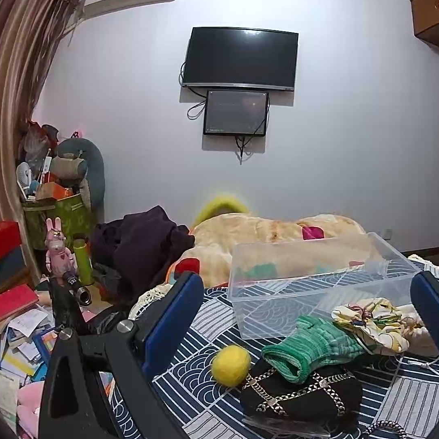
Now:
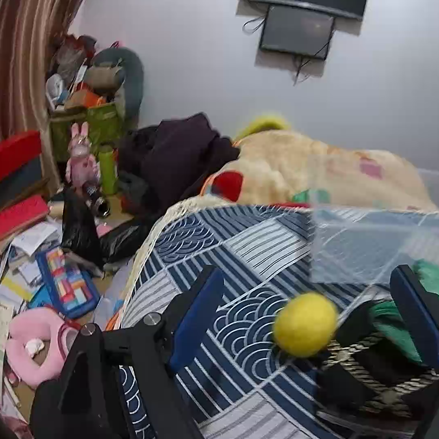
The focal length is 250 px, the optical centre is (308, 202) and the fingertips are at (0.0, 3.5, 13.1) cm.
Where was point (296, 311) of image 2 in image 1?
[220, 356]
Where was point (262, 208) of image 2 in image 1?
[209, 290]
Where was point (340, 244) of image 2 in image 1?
[265, 310]
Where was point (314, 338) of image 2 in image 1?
[233, 372]
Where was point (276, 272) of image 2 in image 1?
[218, 335]
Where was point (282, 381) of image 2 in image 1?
[222, 404]
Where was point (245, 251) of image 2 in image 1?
[196, 323]
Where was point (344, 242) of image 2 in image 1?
[269, 308]
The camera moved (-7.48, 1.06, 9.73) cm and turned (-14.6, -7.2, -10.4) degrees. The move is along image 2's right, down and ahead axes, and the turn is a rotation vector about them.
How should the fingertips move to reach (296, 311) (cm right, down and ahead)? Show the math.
Same point in image 1: (220, 356)
Lens distortion: too large to triangulate
Estimated depth ≈ 15.7 cm
Right of the camera ≈ -0.8 cm
Down from the camera ≈ 7.3 cm
Offset = (right, down, depth) − fingertips = (-0.8, 7.3, 15.7) − (0.0, 3.5, 13.1) = (-0.8, 3.8, 2.6) cm
Between the fingers? no
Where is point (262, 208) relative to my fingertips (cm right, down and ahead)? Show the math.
Same point in image 1: (209, 290)
Lens distortion: too large to triangulate
Estimated depth ≈ 34.7 cm
Right of the camera = (x − centre x) × depth / focal length = (262 − 308) × 34.7 / 250 = -6.4 cm
Down from the camera = (y − centre y) × depth / focal length = (208 − 202) × 34.7 / 250 = 0.8 cm
Offset = (right, down, depth) − fingertips = (-6.4, 0.8, 34.7) − (0.0, 3.5, 13.1) = (-6.4, -2.7, 21.6) cm
Between the fingers? no
